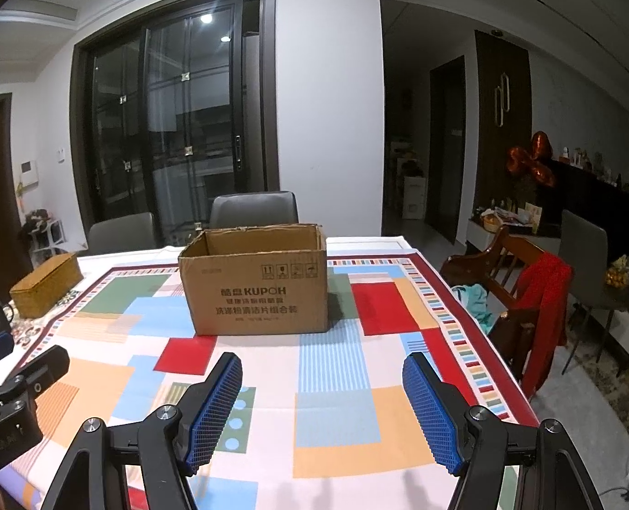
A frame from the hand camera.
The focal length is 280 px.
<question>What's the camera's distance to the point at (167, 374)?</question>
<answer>0.367 meters.</answer>
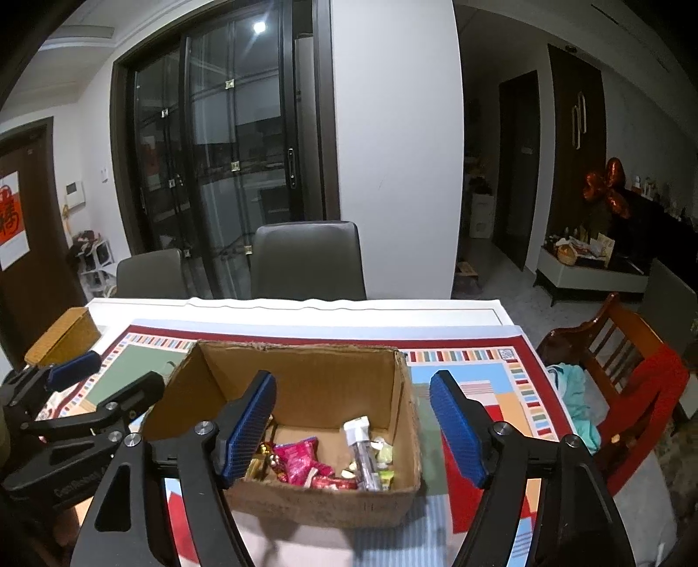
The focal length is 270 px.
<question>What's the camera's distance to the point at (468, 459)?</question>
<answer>0.073 meters.</answer>
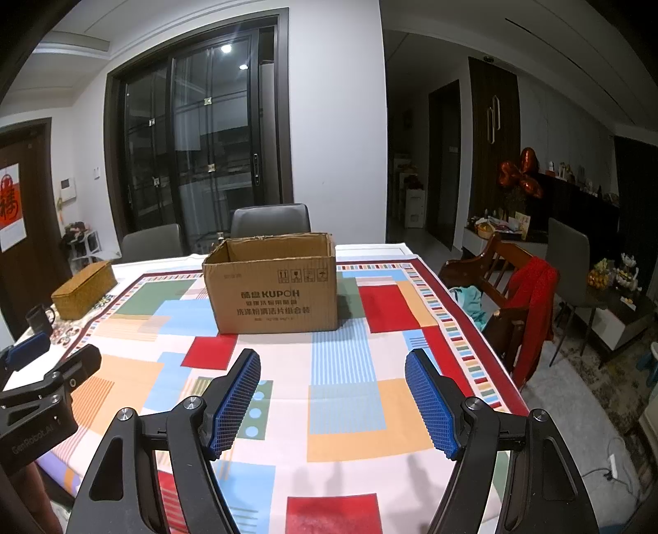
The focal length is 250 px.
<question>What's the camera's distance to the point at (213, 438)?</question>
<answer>0.064 meters.</answer>
